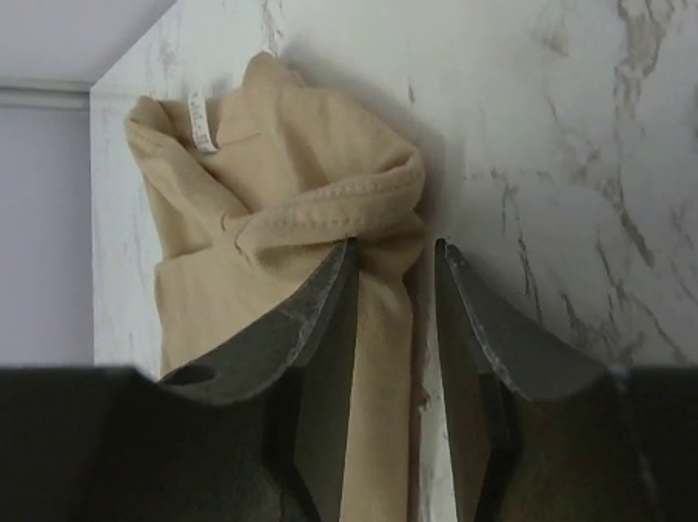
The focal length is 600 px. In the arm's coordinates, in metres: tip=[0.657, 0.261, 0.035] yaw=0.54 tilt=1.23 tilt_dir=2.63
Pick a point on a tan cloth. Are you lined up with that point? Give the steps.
Tan cloth: at (305, 171)
Spot straight below the gripper: (403, 256)
Error right in the image ≈ -0.049 m
Error up in the image ≈ 0.025 m
Image right, in the arm's axes = (cos(yaw), sin(yaw)) = (cos(0.54), sin(0.54)) = (0.858, 0.514)
Image up, in the arm's axes = (-sin(yaw), cos(yaw)) = (-0.514, 0.858)
Move = error right * image right + error up * image up = -0.049 * (0.858, 0.514) + 0.025 * (-0.514, 0.858) = (-0.055, -0.004) m
New position = tip + move = (0.657, 0.261) + (-0.055, -0.004) = (0.602, 0.257) m
Distance to move = sqrt((-0.055)^2 + (-0.004)^2) = 0.055 m
Lined up (within 0.02 m)? 0.055 >= 0.02, so no
